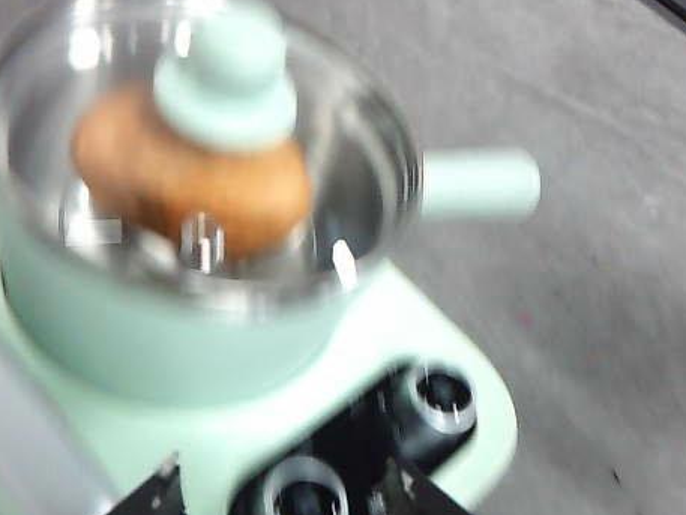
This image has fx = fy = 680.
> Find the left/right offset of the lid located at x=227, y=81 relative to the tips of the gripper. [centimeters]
It comes to 2.0 centimeters to the left.
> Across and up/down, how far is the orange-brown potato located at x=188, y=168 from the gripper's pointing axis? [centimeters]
Go 3.7 centimeters to the left and 3.6 centimeters up.
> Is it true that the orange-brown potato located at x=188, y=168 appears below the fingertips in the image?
No.
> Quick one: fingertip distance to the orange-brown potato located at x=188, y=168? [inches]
About 6.2 inches straight-line.
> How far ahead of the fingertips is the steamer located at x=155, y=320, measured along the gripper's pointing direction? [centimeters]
Approx. 10.0 centimeters.
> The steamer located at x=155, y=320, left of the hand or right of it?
Pretty sure it's left.
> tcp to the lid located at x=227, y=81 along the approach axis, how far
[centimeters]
12.9 centimeters from the fingertips.
